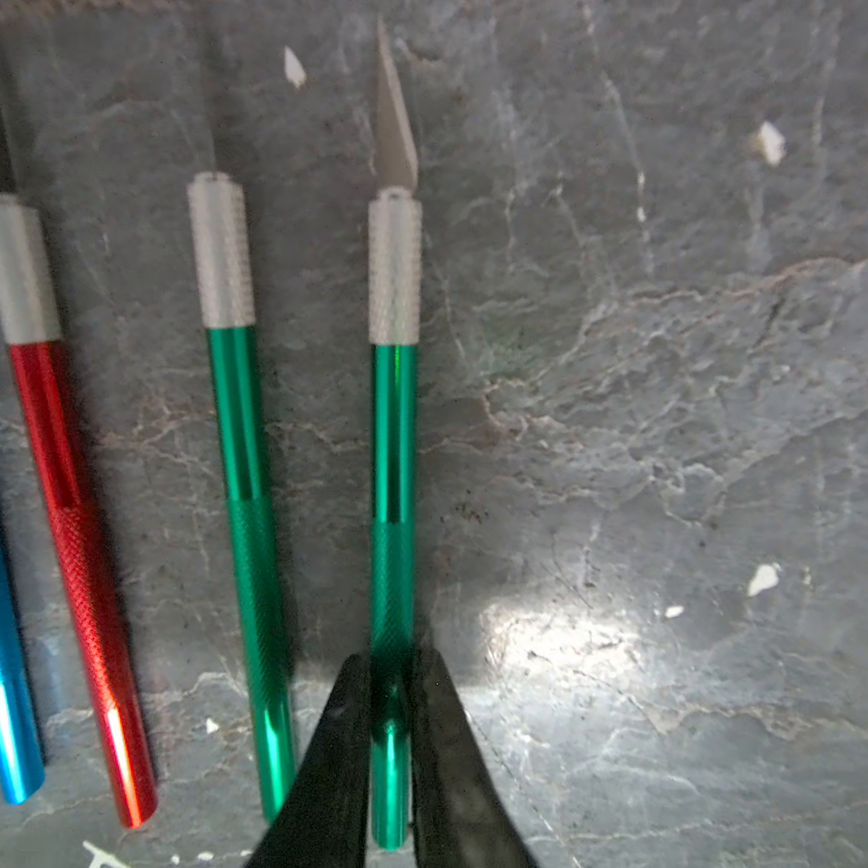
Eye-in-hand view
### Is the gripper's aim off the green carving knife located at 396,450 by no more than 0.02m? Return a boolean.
false

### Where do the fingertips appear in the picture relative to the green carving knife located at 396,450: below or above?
below

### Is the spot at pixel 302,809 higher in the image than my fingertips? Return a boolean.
false

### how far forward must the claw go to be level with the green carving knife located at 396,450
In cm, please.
0.7

